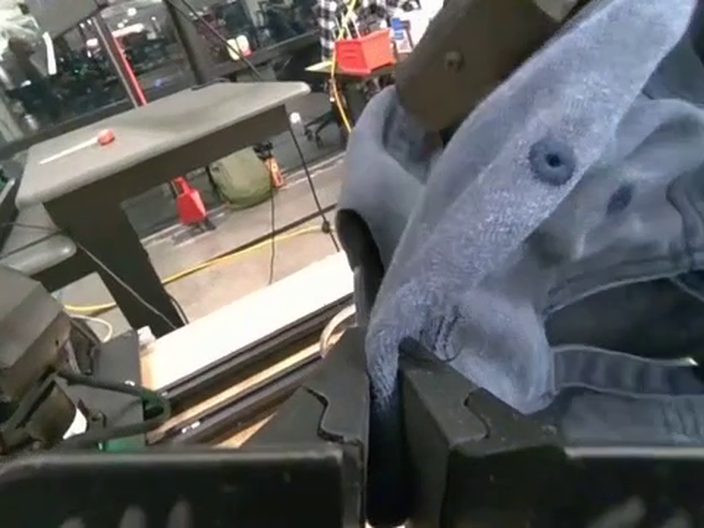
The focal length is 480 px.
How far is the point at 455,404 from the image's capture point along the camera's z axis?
7.0 cm

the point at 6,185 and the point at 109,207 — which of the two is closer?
the point at 109,207

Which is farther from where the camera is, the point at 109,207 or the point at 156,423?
the point at 109,207

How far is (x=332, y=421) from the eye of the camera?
0.210 ft

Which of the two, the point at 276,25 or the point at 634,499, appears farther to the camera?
the point at 276,25

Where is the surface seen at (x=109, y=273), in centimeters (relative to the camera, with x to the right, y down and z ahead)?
(-34.8, 1.4, 66.9)

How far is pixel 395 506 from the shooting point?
82 mm

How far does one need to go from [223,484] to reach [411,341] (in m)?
0.06

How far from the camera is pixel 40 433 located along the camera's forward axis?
0.29 metres

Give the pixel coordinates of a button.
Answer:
(552, 160)

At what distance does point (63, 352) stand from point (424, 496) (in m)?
0.31

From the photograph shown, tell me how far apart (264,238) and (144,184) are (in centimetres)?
174.4

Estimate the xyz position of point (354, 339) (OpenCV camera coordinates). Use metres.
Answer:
(0.000, 0.015, 0.097)

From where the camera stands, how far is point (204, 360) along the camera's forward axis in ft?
1.37

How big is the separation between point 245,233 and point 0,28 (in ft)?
6.38

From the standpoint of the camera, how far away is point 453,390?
75mm

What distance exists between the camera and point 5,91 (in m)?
2.81

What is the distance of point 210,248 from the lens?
248.8 centimetres
